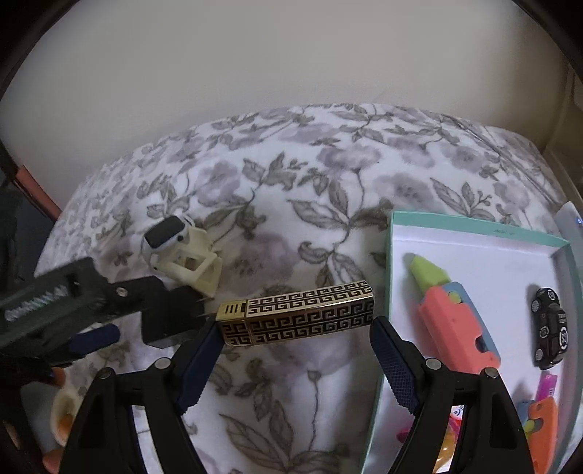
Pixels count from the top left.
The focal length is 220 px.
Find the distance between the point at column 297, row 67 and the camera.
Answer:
Approximately 0.261 m.
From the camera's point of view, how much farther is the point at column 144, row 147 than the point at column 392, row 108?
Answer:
Approximately 0.125 m.
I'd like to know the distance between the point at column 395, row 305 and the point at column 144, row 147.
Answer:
Approximately 0.573 m.
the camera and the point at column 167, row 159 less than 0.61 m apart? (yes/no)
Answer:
Yes.
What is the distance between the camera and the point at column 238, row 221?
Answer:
Approximately 0.211 m.
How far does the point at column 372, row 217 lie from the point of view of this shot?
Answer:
Approximately 0.185 m.
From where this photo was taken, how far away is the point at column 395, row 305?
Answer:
Approximately 0.145 m.
